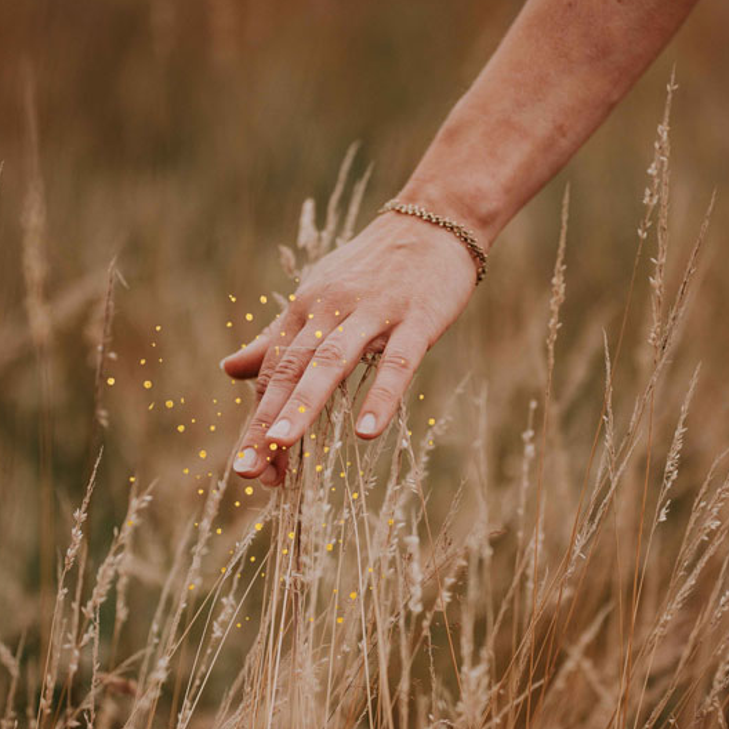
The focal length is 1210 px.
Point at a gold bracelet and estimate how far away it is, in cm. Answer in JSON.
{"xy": [446, 225], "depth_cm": 63.1}
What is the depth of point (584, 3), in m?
0.636
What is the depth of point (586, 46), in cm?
64.0
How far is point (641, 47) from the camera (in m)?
0.649
